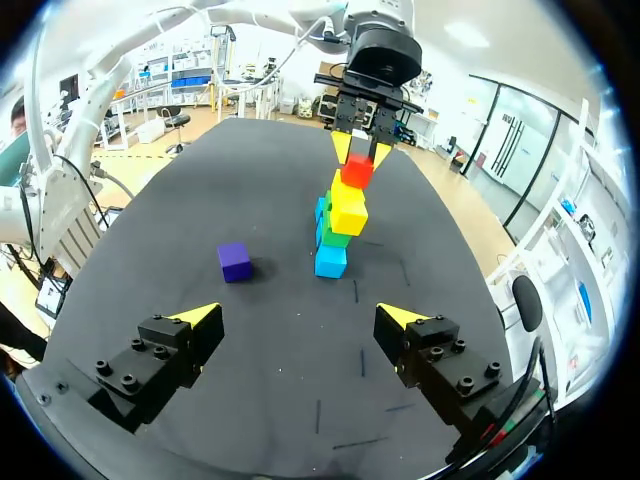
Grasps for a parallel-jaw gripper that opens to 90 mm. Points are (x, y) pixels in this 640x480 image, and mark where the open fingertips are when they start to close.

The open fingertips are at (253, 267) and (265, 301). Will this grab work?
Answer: No

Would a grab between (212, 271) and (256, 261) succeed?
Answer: Yes

